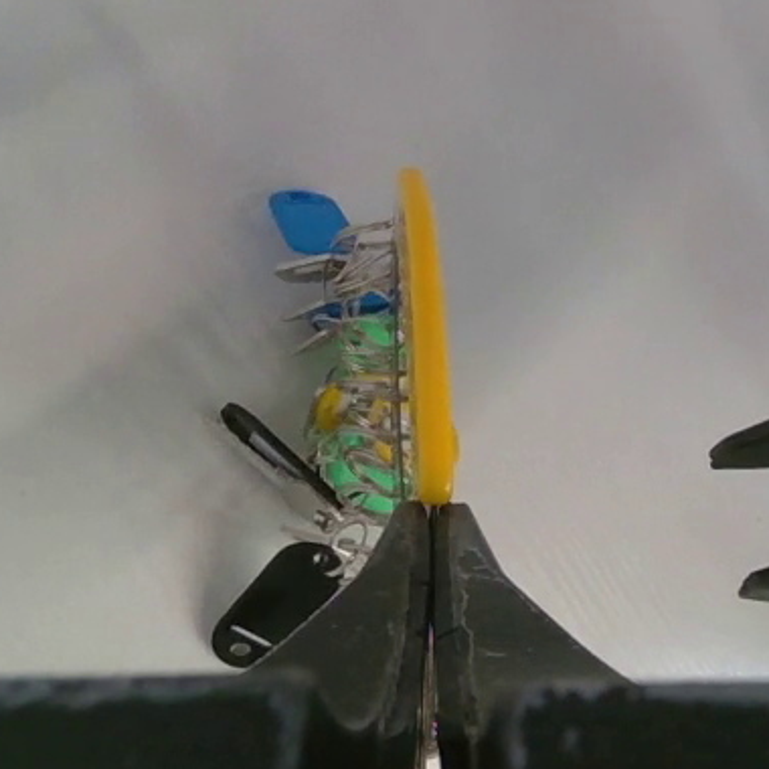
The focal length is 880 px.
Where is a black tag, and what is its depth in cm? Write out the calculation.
Location: (270, 604)
Edges: (222, 658), (330, 549)
Size in pixels = sqrt((330 - 222)^2 + (658 - 549)^2) = 153 px
Physical size: about 4.5 cm
Distance = focal length * physical size / size in pixels = 880 * 4.5 / 153 = 25.9 cm
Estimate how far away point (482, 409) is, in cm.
32.7
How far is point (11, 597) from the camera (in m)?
0.232
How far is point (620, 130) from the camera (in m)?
0.390
